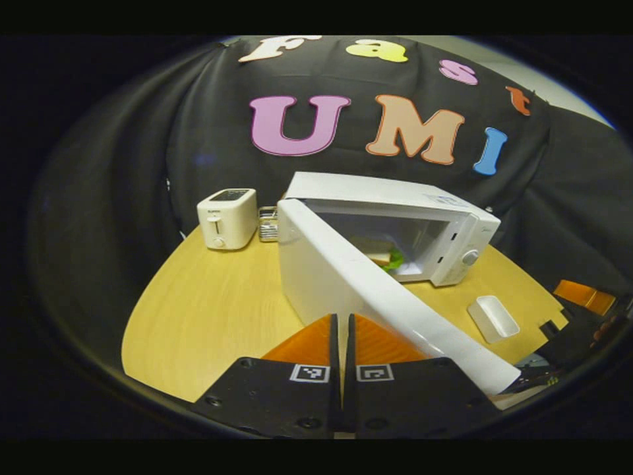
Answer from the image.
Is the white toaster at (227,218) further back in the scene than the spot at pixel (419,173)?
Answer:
no
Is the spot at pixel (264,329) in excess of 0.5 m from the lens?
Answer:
no
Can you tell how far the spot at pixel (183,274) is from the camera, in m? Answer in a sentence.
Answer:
The spot at pixel (183,274) is at a depth of 0.421 m.
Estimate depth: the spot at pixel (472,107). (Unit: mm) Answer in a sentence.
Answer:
Relative to the camera, the spot at pixel (472,107) sits at a depth of 470 mm.
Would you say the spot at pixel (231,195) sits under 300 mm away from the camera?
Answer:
no
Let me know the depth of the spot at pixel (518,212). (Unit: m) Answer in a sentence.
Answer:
The estimated depth of the spot at pixel (518,212) from the camera is 0.623 m.
